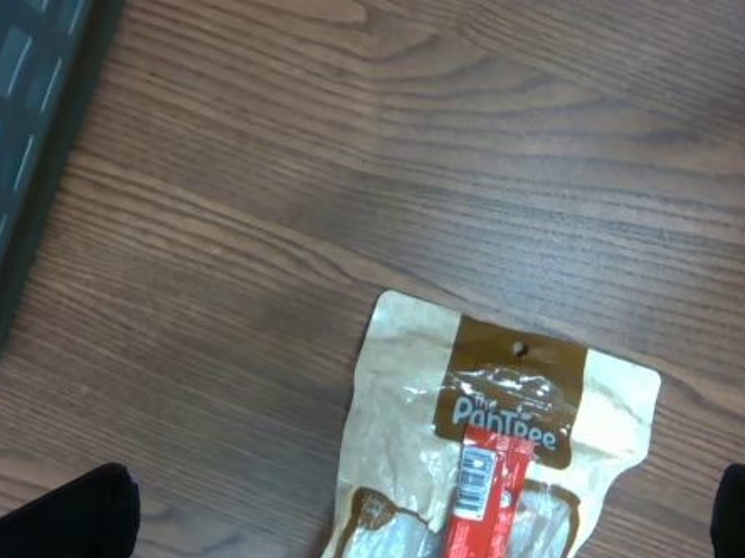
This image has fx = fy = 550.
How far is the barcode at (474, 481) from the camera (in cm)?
25.6
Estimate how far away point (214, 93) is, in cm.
28.5
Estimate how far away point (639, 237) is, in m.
0.287
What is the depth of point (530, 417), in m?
0.268
